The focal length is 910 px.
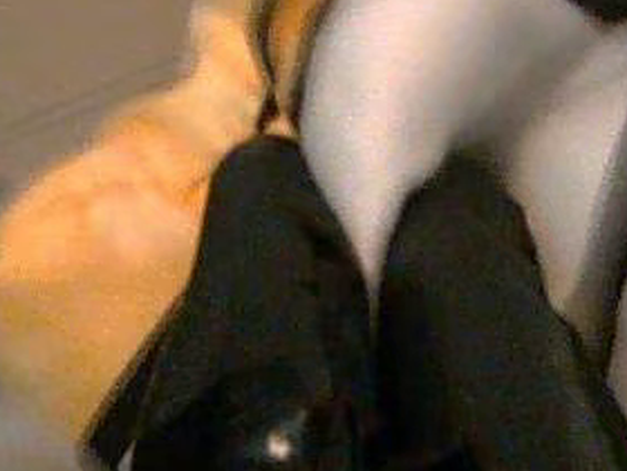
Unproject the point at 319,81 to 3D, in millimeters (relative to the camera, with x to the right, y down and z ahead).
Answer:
(0, -14, 84)

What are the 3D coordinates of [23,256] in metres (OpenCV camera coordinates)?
(-0.034, 0.002, 0.105)

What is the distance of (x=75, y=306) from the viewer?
102 millimetres

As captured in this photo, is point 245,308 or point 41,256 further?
point 41,256

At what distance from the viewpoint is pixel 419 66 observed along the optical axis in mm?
81

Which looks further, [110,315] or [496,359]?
[110,315]

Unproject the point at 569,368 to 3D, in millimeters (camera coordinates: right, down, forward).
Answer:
(18, 9, 65)

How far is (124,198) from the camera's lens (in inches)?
4.12

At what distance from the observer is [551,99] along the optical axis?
8.7 cm

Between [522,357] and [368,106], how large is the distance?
0.089 feet

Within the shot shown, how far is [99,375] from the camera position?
100 mm

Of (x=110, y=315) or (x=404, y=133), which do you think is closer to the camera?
(x=404, y=133)

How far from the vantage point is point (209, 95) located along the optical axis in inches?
4.05

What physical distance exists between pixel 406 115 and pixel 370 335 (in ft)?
0.068

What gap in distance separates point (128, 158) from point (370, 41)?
0.036 meters

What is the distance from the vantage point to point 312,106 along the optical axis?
0.084 metres

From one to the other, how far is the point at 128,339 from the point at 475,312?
4.6 cm

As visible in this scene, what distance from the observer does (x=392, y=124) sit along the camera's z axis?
3.15 inches

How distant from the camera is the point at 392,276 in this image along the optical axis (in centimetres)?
7.2
